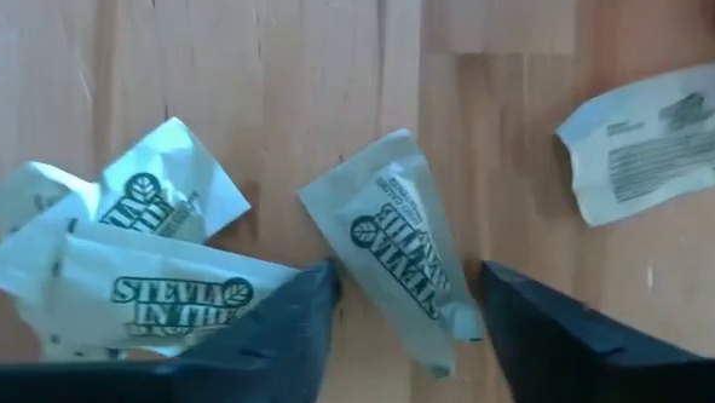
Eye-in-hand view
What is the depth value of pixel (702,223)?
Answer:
Approximately 10.4 centimeters.
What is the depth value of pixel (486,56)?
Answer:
Approximately 10.6 centimeters.
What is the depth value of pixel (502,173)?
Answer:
Approximately 10.5 centimeters.
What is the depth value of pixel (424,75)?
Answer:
Approximately 10.6 centimeters.
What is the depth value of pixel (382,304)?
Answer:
Approximately 10.3 centimeters.
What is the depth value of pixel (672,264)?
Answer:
Approximately 10.4 centimeters.
